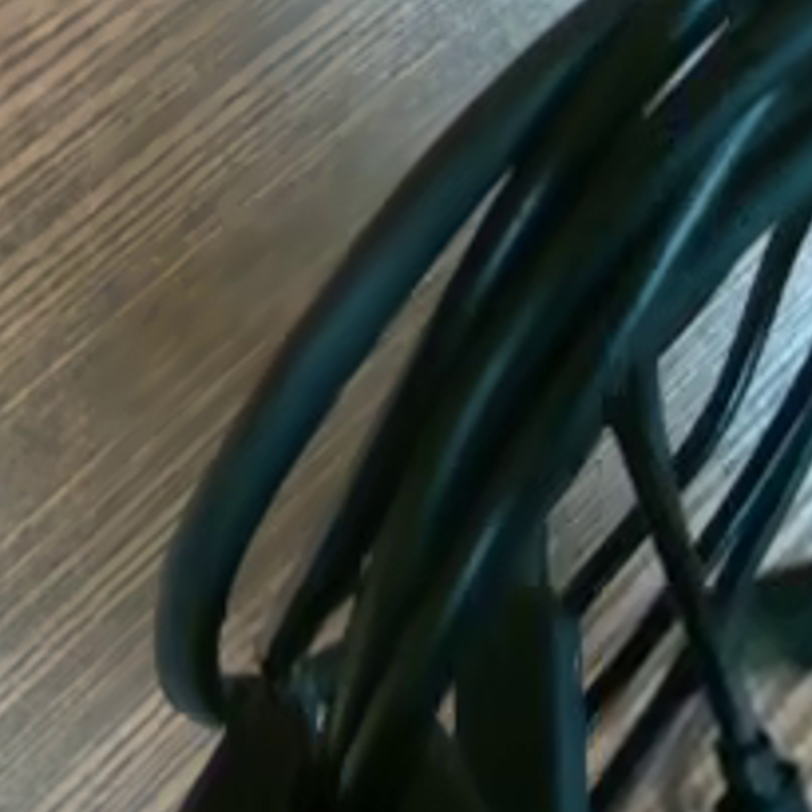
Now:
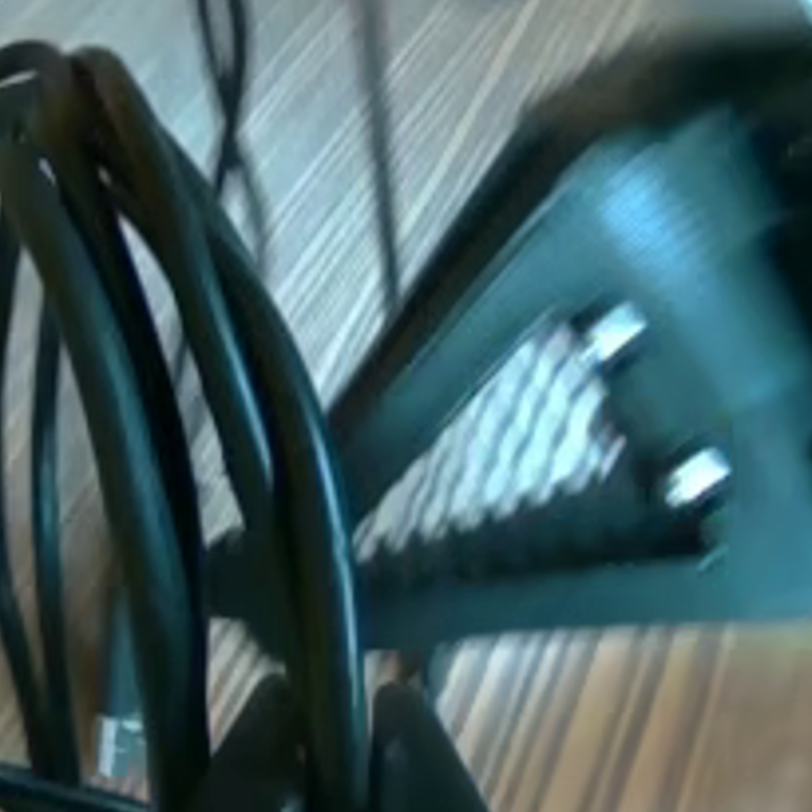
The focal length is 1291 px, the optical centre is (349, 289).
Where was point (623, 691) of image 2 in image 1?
out of view
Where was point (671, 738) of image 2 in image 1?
out of view
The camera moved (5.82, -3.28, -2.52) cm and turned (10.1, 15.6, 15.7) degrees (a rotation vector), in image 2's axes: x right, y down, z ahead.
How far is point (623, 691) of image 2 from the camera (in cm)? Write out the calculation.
Same point in image 1: out of view, so can't triangulate
Estimated depth ~ 33.4 cm
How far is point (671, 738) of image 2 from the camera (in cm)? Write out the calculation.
Same point in image 1: out of view, so can't triangulate
Estimated depth ~ 33.9 cm
